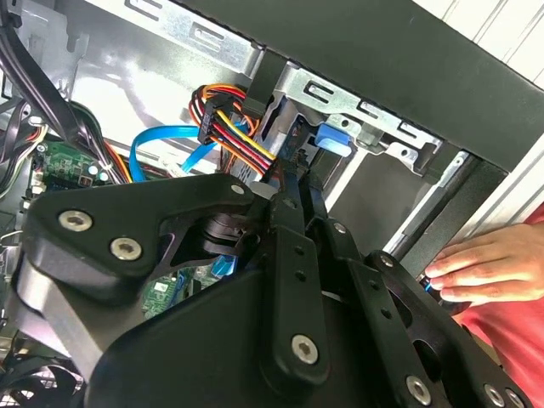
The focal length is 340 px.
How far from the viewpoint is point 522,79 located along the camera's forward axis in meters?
0.138

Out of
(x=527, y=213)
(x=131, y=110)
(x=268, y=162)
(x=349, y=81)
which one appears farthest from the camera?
(x=527, y=213)

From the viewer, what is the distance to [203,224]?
10.7 centimetres

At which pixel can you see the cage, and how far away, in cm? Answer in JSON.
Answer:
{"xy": [382, 119], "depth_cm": 14.4}

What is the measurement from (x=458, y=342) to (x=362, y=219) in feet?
0.524

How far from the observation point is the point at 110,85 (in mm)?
279

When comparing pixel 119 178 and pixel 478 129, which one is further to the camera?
pixel 119 178

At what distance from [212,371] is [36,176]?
0.306 meters

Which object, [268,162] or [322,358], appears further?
[268,162]

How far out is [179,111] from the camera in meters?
0.297

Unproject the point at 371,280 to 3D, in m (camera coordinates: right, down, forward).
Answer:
(0.029, 0.022, 0.096)

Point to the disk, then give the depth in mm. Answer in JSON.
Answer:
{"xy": [333, 140], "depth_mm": 154}

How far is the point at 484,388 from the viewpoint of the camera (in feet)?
0.253

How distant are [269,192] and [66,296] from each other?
0.079 meters

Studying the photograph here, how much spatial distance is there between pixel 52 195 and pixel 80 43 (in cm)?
18.4

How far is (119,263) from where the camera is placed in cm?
6.5

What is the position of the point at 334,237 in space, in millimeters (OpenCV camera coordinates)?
(22, 12, 118)

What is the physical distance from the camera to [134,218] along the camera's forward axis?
0.254ft

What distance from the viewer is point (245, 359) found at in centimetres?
6.4
